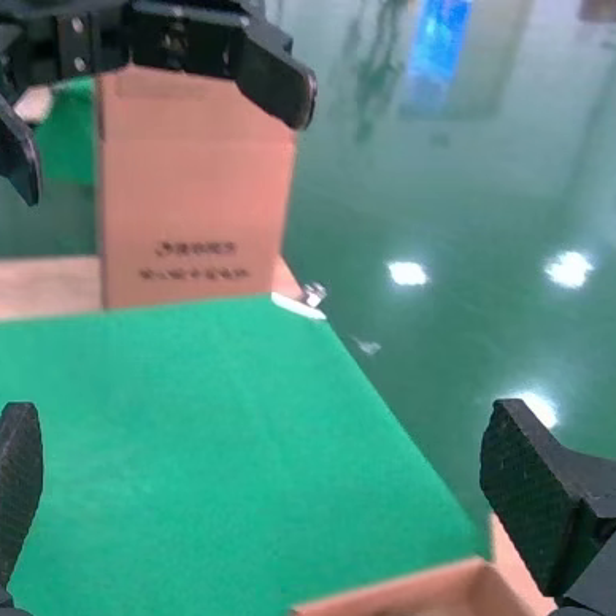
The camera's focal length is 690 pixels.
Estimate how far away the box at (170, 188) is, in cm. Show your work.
True span ≈ 38.9 cm
Edges: (99, 188), (289, 188)
Span in the image = 289 − 99 = 190 px
Depth = focal length × true span / span in the image = 690 × 38.9 / 190 = 141.3 cm
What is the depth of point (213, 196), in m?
1.42
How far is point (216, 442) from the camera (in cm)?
71.5
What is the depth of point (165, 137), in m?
1.33
